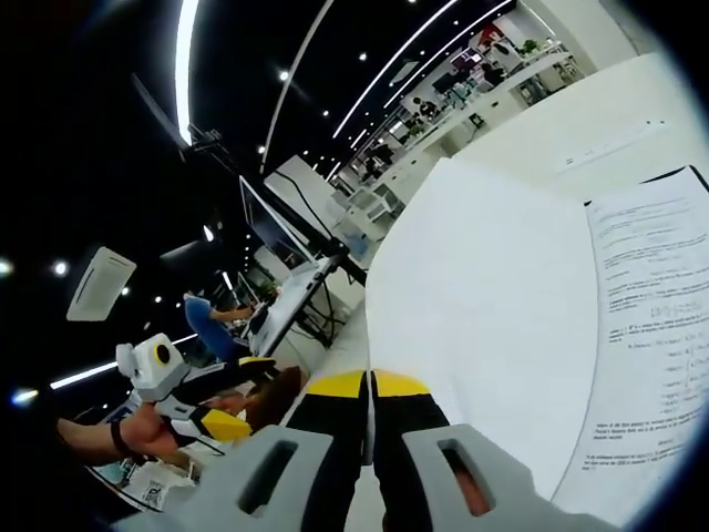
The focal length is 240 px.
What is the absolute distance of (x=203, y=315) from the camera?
1.39 m

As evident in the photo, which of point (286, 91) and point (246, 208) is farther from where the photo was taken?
point (286, 91)

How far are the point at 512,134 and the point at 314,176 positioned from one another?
4.62 meters

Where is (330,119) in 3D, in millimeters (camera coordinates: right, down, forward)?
(-727, -3402, 4421)

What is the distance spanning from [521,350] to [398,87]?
641.5 centimetres

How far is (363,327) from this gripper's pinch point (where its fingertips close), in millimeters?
320

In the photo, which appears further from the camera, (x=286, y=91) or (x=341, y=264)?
(x=286, y=91)

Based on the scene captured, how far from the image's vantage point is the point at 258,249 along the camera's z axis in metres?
5.26

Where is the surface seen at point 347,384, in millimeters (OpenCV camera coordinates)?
(-7, 51, 97)

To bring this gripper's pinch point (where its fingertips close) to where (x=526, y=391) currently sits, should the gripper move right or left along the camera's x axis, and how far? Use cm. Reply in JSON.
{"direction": "right", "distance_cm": 11.6}

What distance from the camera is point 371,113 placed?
4835 millimetres

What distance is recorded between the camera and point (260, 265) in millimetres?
5202

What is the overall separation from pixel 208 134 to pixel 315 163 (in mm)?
5250

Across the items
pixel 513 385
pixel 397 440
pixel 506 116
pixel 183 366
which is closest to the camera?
pixel 397 440

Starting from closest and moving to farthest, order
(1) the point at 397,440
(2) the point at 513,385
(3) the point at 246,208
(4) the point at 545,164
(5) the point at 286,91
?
(1) the point at 397,440, (2) the point at 513,385, (4) the point at 545,164, (3) the point at 246,208, (5) the point at 286,91

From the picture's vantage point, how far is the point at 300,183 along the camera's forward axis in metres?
4.45

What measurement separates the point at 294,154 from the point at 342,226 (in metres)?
2.24

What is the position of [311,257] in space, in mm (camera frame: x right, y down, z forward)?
(-97, -26, 437)

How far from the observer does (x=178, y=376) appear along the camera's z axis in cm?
20.0

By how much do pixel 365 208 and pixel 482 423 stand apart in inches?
133.15

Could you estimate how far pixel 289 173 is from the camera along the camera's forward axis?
14.641 feet

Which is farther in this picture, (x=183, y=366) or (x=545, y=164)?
(x=545, y=164)

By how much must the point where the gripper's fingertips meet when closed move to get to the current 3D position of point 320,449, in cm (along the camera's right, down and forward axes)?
(-1.6, -1.1, -7.4)

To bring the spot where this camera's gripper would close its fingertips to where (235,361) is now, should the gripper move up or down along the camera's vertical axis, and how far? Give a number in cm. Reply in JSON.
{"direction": "down", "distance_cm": 5.3}

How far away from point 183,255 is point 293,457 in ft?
5.65

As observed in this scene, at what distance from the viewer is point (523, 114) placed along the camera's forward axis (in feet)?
1.80

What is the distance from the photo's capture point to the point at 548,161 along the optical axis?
0.28 metres
